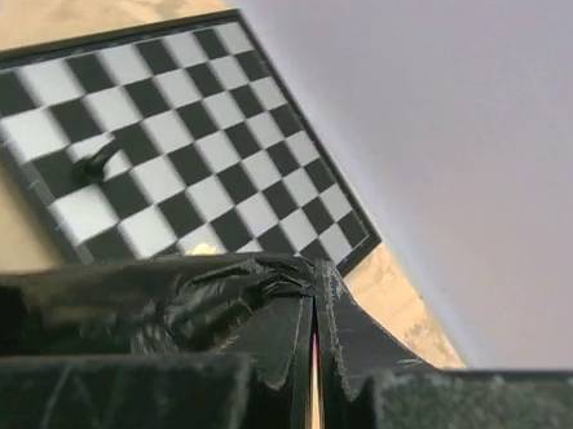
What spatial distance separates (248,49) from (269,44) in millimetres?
55

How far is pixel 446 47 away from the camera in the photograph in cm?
51.4

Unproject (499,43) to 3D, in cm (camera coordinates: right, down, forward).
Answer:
(20.9, -16.8, 48.2)

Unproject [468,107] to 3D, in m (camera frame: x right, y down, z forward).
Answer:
(0.195, -0.114, 0.529)

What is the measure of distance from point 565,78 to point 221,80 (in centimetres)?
33.7

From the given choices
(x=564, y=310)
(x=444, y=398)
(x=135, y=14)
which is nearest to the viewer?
(x=444, y=398)

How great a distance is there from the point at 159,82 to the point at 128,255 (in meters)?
0.17

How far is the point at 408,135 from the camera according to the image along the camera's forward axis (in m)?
0.59

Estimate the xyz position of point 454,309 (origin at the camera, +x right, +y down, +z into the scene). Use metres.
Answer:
(0.221, 0.125, 0.655)

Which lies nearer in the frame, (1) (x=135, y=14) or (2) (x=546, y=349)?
(1) (x=135, y=14)

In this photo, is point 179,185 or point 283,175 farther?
point 283,175

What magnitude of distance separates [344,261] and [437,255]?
0.522ft

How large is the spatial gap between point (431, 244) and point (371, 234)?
9.9 cm

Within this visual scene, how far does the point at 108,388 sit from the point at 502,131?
0.55 m

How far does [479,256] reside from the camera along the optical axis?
60.3 cm

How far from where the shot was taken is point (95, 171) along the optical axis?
0.40m

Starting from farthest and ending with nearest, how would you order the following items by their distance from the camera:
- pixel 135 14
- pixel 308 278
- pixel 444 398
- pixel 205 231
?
pixel 135 14
pixel 205 231
pixel 308 278
pixel 444 398

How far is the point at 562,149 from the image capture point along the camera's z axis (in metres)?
0.49

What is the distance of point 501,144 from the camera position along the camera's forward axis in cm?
52.7

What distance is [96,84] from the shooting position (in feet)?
1.44

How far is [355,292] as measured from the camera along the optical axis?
0.57 m

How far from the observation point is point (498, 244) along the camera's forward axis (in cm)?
58.2

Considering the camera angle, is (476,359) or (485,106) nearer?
(485,106)
